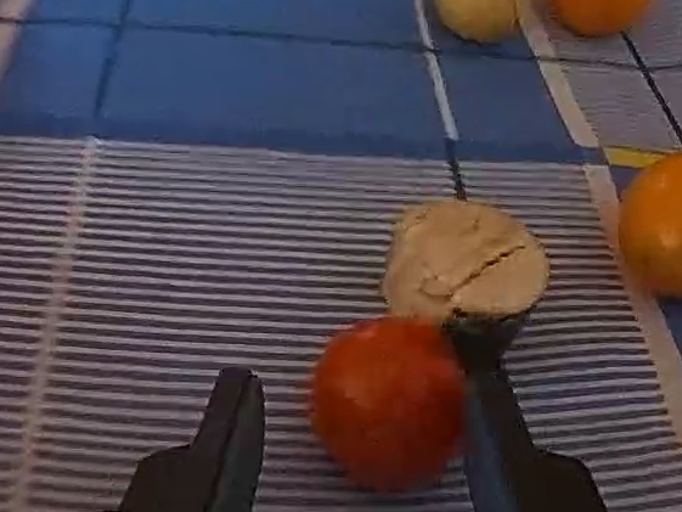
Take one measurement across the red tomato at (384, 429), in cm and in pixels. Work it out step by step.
Physical span ≈ 3.0 cm
Edge pixels: (380, 490), (393, 317)
Span in pixels = √((393 − 380)² + (490 − 317)²) = 173 px
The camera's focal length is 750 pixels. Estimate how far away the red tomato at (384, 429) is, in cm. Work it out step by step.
Distance = focal length × physical span / span in pixels = 750 × 3.0 / 173 = 13.0 cm
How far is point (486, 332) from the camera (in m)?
0.137
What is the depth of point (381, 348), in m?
0.126
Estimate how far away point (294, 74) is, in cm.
21.2
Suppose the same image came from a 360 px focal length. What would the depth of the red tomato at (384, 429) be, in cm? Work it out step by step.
Distance = focal length × physical span / span in pixels = 360 × 3.0 / 173 = 6.2 cm
